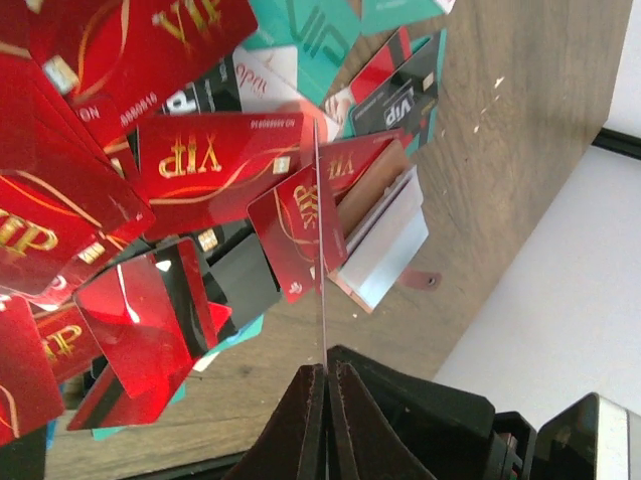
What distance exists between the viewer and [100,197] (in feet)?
0.474

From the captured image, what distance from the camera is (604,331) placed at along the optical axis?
718mm

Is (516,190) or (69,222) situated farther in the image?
(516,190)

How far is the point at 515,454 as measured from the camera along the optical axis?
175 mm

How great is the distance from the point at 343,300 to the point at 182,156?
222 millimetres

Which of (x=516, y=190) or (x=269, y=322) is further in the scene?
(x=516, y=190)

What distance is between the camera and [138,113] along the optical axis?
0.143 meters

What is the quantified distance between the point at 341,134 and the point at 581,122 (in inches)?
23.17

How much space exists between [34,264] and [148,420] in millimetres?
133

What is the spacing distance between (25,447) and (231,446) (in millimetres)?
182

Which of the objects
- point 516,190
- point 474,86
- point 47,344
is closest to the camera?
point 47,344

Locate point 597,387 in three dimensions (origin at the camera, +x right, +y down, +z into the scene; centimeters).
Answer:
(50.1, 26.8, 69.8)

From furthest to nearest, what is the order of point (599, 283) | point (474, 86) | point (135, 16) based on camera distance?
point (599, 283), point (474, 86), point (135, 16)

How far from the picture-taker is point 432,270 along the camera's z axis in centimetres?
47.6

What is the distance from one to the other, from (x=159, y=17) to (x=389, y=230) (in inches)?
8.57

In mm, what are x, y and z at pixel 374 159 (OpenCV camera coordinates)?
(38, -56, 276)

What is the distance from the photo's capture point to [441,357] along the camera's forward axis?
73.3cm

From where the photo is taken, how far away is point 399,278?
407mm

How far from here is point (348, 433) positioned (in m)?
0.061

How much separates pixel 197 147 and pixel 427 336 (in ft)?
1.695

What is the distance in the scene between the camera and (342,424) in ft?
0.215

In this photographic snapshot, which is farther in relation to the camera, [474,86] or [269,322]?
[474,86]

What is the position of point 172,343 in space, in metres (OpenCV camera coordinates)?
(-0.079, 0.055, 0.210)
